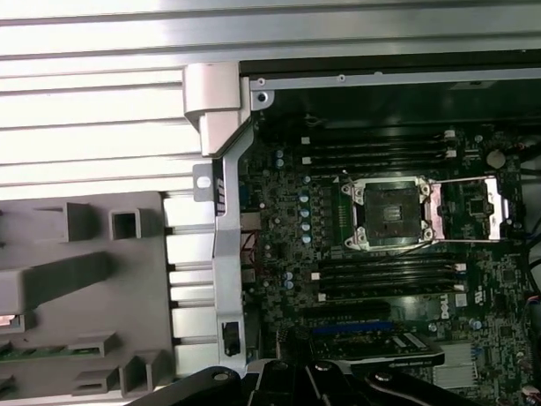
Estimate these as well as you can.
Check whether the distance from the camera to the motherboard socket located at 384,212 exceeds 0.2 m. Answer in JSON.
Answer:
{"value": true}
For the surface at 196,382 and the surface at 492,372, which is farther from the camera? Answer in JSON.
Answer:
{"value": "surface at 492,372"}
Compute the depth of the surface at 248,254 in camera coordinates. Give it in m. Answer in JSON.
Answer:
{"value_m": 0.34}
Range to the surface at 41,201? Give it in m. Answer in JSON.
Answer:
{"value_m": 0.37}
